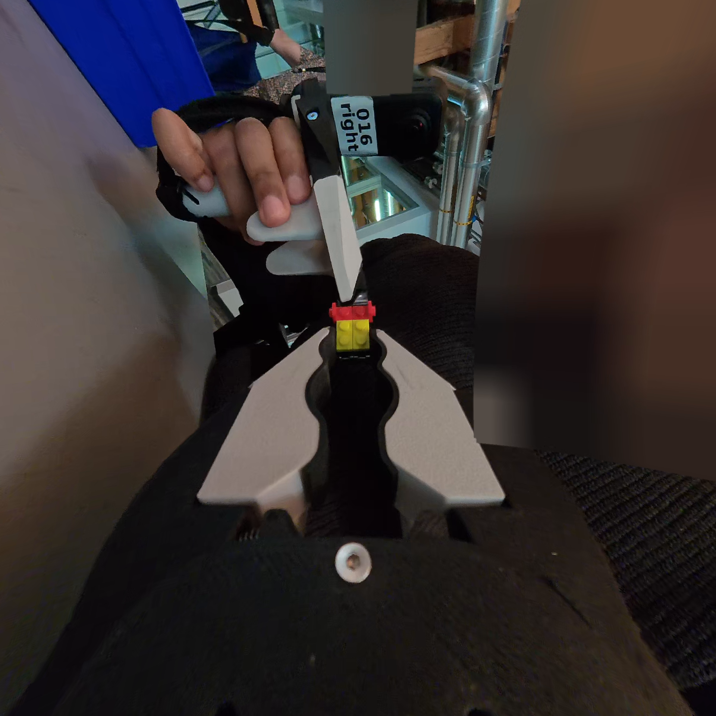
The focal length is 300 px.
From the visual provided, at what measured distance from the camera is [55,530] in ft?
0.31

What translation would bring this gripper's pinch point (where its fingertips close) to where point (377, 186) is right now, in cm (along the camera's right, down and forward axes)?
(26.6, -226.9, 385.0)

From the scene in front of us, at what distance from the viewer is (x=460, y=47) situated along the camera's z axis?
7.894 feet

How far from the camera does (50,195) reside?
0.16 meters

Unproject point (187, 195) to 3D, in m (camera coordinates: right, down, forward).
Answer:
(-0.112, -0.106, 0.197)

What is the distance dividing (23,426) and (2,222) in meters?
0.09

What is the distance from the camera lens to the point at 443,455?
2.90 inches

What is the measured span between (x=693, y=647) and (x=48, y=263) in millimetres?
341

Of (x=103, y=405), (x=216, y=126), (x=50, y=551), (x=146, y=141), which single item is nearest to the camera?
(x=50, y=551)

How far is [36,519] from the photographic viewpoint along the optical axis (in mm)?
91

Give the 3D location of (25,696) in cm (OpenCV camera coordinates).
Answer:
(-4.4, 4.5, 4.0)

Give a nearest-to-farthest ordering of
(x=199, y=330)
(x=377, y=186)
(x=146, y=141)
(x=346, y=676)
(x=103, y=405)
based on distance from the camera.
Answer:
(x=346, y=676), (x=103, y=405), (x=199, y=330), (x=146, y=141), (x=377, y=186)

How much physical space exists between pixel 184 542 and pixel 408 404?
0.06 meters

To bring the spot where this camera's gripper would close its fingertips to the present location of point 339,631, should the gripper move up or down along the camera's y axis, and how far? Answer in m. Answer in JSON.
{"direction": "down", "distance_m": 0.053}

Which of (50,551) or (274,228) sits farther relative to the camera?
(274,228)

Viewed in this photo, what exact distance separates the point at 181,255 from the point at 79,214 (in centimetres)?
15.8

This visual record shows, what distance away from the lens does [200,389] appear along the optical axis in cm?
23.4

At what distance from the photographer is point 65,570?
0.303 ft

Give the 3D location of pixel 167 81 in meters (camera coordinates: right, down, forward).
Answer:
(-0.184, -0.266, 0.289)

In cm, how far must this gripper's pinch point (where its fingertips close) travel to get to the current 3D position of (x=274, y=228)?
7.3

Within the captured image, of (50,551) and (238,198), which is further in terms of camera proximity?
(238,198)

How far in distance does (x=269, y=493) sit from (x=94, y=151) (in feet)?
1.01

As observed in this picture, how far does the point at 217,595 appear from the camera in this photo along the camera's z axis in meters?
0.05

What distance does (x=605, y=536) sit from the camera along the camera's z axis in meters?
0.17

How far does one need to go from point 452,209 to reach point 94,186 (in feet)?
10.57

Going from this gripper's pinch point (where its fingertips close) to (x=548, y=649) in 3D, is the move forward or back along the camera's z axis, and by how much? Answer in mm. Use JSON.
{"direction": "back", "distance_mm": 111}

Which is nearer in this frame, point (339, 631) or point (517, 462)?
point (339, 631)
